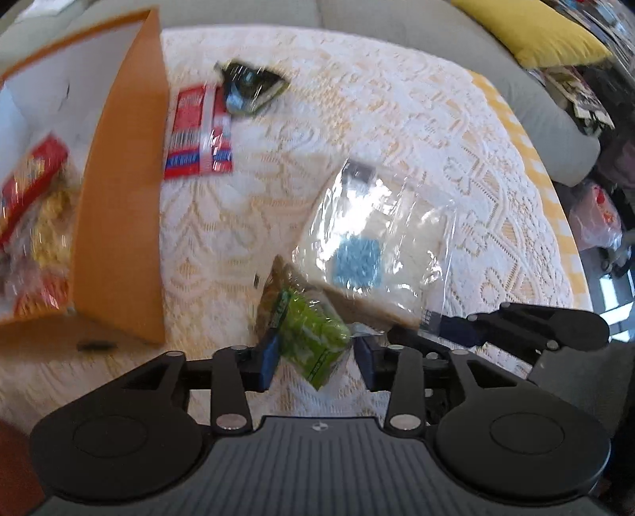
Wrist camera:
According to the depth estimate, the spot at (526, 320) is 6 inches from the camera.
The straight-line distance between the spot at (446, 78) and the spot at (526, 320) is 17 inches.
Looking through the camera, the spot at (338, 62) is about 13 inches away.
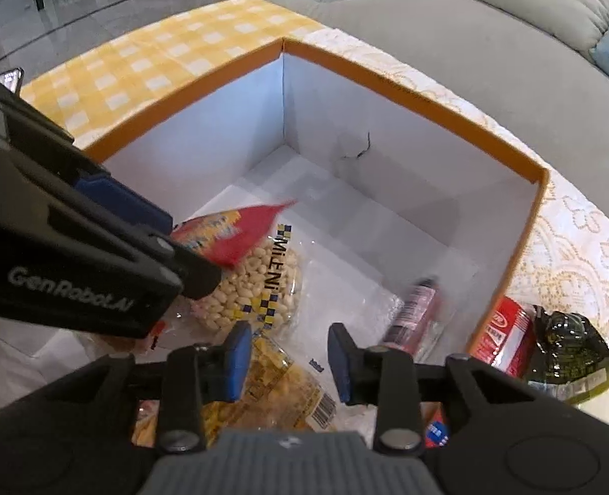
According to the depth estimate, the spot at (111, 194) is 5 inches from the camera.
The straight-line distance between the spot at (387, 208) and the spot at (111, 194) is 9 inches.
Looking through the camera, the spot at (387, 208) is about 12 inches away.
